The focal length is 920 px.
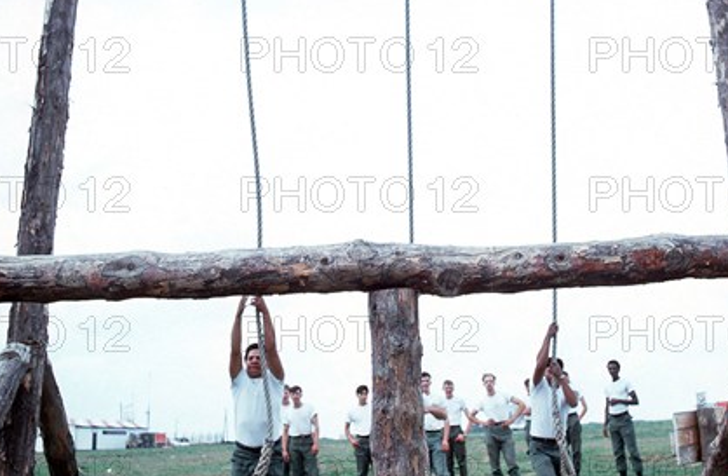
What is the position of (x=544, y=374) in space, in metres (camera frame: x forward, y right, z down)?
(8.93, 1.76, 1.33)

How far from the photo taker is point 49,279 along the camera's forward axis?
4967 mm

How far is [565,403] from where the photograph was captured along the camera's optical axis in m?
10.2

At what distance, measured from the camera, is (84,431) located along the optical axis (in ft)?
187

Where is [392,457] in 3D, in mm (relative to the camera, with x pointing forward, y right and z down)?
(4681, 147, 1113)

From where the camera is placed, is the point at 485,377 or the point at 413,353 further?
the point at 485,377

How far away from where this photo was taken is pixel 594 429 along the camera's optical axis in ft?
146

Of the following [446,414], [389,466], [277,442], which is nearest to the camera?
[389,466]

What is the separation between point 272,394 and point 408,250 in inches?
121

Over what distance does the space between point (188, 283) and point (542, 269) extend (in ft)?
6.15

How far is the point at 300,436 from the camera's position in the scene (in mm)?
13440

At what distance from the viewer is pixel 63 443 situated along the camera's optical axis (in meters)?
6.99

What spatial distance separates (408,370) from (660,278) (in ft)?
5.00

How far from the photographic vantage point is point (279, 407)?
25.1 feet

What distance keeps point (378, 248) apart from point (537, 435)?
5.00 m

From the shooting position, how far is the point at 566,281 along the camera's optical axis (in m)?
4.96

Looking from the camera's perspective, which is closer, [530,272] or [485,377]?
[530,272]

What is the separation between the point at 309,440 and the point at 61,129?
7.65 meters

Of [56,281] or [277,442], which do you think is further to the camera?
[277,442]

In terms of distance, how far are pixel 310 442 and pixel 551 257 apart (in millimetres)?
9183

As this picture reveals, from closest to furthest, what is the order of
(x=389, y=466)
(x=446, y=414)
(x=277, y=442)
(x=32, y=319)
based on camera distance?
(x=389, y=466) → (x=32, y=319) → (x=277, y=442) → (x=446, y=414)

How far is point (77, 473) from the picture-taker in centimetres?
718

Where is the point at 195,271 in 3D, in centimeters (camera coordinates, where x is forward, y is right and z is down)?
(491, -88, 17)
